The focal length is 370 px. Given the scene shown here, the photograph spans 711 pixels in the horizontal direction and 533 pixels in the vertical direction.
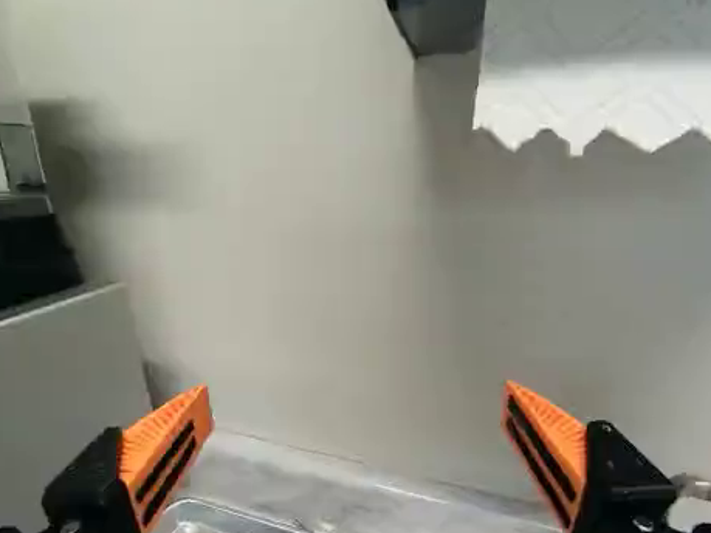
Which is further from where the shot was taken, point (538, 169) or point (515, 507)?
point (515, 507)

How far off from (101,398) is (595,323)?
18.52 inches

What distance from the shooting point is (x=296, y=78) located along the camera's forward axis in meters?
0.353

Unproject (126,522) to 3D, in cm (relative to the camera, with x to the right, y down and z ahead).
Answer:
(-7.3, 8.1, 10.8)

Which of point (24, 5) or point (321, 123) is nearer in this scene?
point (321, 123)

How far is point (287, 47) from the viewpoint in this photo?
1.145ft

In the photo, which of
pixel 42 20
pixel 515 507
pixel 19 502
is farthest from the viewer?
pixel 42 20

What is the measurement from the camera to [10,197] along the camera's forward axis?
325 millimetres

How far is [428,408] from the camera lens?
1.271 ft

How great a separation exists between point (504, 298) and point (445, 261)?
0.208 feet

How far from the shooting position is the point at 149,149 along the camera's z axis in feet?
1.365

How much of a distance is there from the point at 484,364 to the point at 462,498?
16.1 cm

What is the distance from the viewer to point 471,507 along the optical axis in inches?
14.78

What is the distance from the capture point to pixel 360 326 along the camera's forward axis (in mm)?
389

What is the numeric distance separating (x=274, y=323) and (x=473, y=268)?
224 mm

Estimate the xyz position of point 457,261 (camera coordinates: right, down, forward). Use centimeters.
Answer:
(9.4, -0.4, 34.6)

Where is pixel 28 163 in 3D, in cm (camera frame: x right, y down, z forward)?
(-30.0, -9.4, 34.7)

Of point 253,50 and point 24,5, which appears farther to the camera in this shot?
point 24,5

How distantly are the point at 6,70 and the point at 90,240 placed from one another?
19.6 centimetres

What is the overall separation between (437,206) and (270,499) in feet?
1.344

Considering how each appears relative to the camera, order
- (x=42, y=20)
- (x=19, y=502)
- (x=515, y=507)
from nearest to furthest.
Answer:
(x=19, y=502)
(x=515, y=507)
(x=42, y=20)

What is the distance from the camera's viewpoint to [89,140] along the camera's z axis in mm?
436

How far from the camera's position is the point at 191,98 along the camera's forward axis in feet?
1.269
